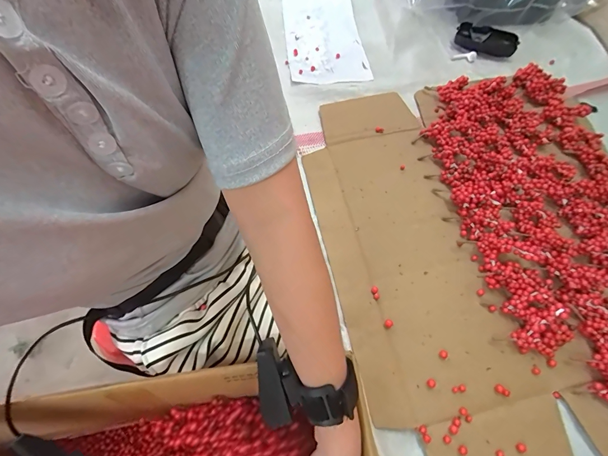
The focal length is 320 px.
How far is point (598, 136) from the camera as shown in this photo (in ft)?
1.588

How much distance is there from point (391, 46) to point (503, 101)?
0.234 metres

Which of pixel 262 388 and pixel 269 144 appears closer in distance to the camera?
pixel 269 144

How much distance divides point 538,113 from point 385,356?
46.8 centimetres

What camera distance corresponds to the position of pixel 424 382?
0.353 metres

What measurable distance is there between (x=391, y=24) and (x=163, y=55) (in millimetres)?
635

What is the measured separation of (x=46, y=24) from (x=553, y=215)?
1.783ft

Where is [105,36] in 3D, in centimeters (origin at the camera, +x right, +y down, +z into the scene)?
(-9.2, -8.9, 14.8)

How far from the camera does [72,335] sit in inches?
38.32

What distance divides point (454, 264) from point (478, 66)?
0.433 meters

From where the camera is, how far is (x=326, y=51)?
2.068ft

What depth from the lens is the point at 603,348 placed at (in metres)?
0.364

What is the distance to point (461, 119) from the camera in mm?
496

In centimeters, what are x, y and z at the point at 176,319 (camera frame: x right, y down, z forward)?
(-14.8, 10.6, 36.8)

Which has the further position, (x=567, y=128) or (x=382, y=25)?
(x=382, y=25)

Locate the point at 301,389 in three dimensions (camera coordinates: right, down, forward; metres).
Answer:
(-0.002, 0.130, 0.259)

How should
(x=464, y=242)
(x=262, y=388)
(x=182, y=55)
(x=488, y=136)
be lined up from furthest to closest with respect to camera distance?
(x=488, y=136) → (x=464, y=242) → (x=262, y=388) → (x=182, y=55)

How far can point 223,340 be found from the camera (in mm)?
374

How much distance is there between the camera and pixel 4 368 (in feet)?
2.972

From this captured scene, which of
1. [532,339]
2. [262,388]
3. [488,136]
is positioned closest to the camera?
[262,388]

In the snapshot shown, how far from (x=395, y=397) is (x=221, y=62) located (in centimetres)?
36.0

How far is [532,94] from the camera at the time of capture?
545 mm

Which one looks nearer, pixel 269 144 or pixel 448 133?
pixel 269 144
